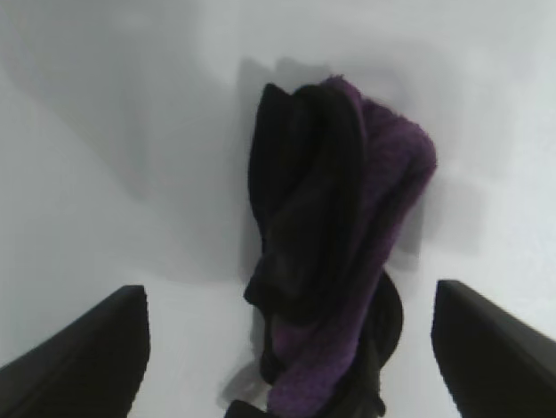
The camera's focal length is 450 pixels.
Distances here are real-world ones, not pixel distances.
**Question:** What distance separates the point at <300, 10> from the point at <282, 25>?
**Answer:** about 0.007 m

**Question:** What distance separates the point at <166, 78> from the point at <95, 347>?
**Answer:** about 0.086 m

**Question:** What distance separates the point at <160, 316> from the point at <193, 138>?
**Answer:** about 0.070 m

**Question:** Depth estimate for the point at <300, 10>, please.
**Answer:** about 0.131 m

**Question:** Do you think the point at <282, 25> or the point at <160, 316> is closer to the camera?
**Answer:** the point at <282, 25>

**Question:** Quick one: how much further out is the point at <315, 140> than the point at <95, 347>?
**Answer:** about 0.026 m

